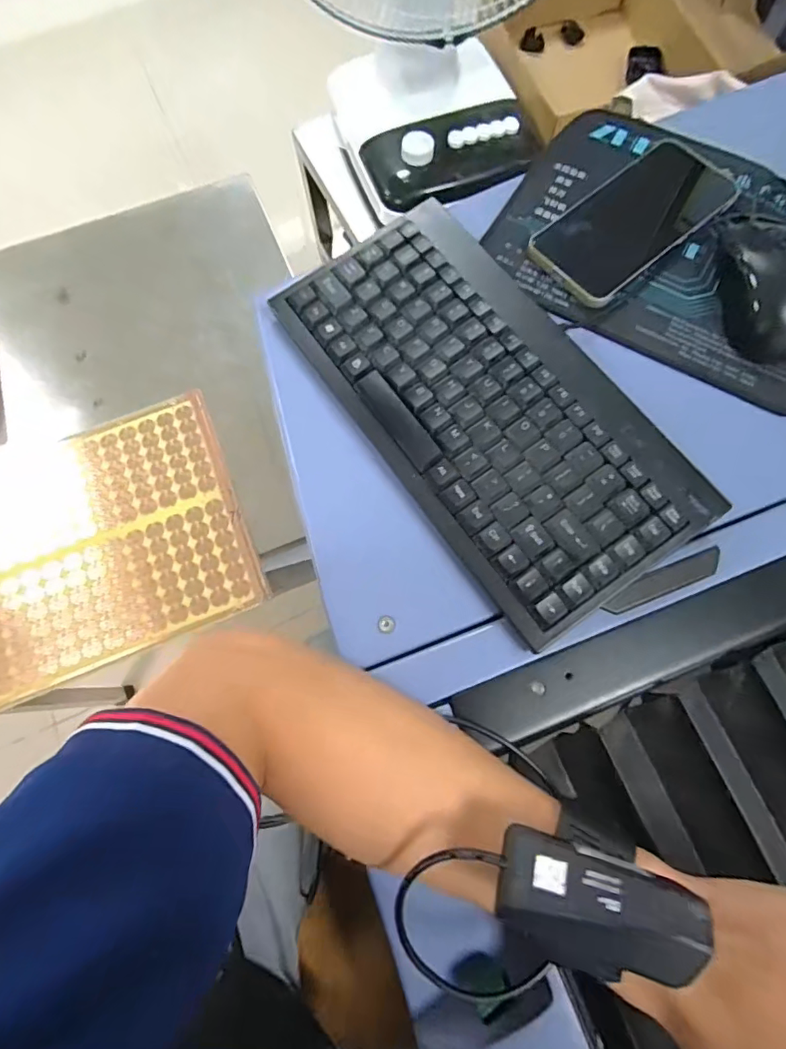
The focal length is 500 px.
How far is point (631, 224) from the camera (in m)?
0.379
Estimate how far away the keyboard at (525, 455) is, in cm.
32.5
